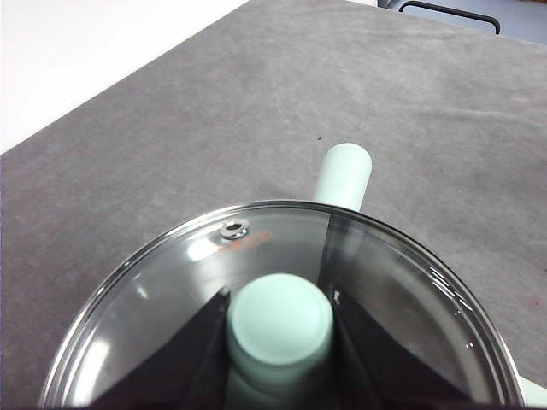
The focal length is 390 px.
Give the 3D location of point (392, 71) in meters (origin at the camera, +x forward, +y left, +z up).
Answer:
(0.538, -0.156, 0.186)

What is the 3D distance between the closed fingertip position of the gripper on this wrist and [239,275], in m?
0.06

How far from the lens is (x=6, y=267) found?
0.33 meters

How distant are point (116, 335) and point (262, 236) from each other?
75mm

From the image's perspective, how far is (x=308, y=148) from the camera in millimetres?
433

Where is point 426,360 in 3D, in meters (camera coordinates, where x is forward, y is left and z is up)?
(0.147, -0.056, -0.059)

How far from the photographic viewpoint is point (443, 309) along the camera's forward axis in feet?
0.53

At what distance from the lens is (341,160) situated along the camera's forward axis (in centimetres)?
24.0

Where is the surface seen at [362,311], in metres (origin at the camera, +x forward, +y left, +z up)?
(0.101, -0.021, -0.027)

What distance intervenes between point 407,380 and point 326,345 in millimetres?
33

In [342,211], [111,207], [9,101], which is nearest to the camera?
[342,211]

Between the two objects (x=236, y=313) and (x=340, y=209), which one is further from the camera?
(x=340, y=209)

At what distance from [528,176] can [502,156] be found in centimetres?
3.4

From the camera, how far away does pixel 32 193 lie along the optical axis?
0.39 meters

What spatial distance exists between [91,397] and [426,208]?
12.63 inches

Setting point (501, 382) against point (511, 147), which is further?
point (511, 147)

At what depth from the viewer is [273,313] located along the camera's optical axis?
107mm

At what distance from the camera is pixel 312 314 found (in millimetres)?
106

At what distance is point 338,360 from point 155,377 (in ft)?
0.16

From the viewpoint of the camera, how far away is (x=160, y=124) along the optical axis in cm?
46.0

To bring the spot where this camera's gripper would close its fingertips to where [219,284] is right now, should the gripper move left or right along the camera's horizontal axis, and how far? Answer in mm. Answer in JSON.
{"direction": "left", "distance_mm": 29}

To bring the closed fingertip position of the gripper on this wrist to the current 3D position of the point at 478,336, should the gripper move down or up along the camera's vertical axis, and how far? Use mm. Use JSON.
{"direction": "down", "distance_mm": 20}

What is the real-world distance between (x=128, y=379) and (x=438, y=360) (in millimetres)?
127

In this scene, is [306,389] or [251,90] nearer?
[306,389]

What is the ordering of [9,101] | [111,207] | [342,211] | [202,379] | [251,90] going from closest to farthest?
[202,379] < [342,211] < [111,207] < [9,101] < [251,90]

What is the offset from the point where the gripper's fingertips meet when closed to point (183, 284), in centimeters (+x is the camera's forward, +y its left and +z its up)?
(5.5, 4.5, -0.7)

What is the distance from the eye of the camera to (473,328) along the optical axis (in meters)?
0.15
